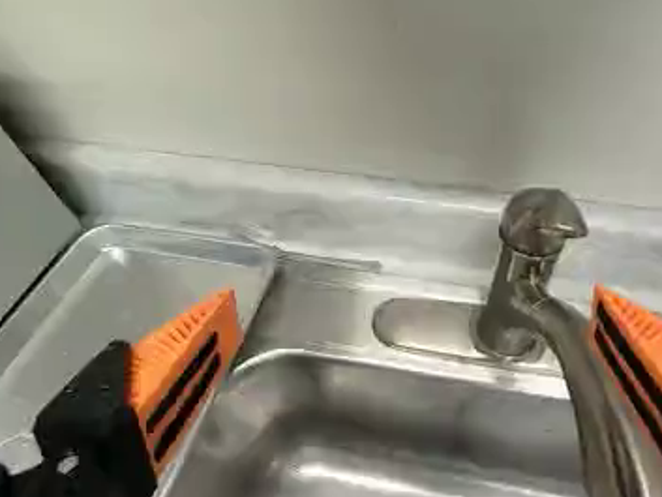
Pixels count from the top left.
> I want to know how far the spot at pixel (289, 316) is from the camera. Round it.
The depth is 47 cm.
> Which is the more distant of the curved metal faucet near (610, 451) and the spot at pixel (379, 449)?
The spot at pixel (379, 449) is the farther one.
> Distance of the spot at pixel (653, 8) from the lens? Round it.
24 cm or so.
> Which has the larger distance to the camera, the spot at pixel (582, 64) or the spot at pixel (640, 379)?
The farther one is the spot at pixel (582, 64).
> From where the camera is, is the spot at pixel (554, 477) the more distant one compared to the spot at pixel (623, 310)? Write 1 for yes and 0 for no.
1
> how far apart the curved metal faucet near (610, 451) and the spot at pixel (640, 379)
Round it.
Around 7 cm.
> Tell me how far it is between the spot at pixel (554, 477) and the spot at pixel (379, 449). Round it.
It's about 19 cm.
